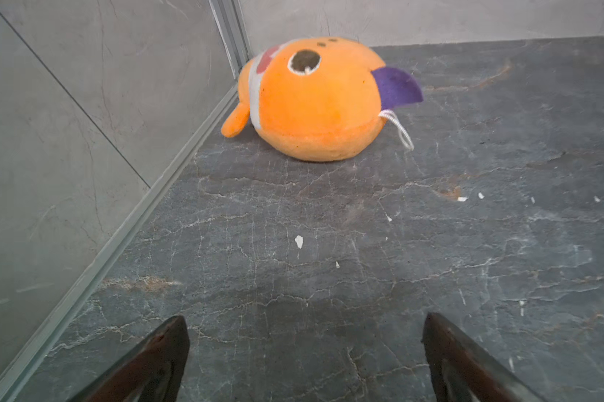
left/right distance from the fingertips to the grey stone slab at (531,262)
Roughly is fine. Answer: 14 cm right
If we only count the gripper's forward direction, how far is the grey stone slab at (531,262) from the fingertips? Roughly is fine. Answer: 6 cm
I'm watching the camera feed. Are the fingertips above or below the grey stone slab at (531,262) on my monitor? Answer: below
